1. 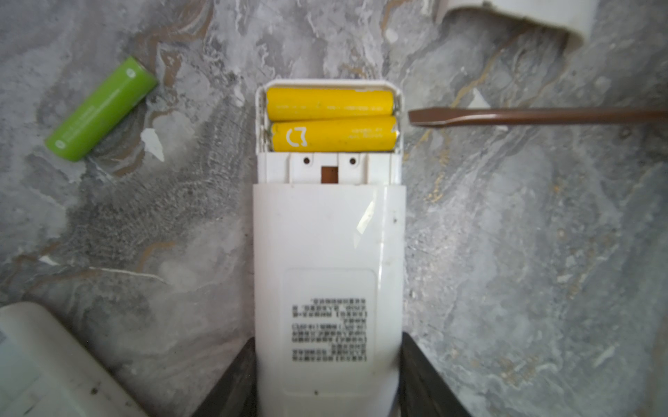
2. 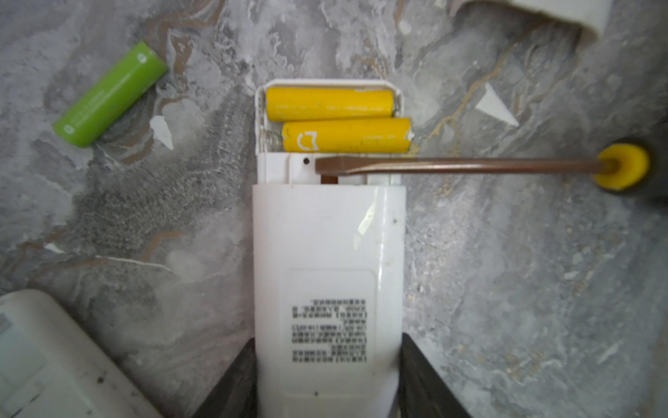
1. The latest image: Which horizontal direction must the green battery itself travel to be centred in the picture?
right
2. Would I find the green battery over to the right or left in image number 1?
left
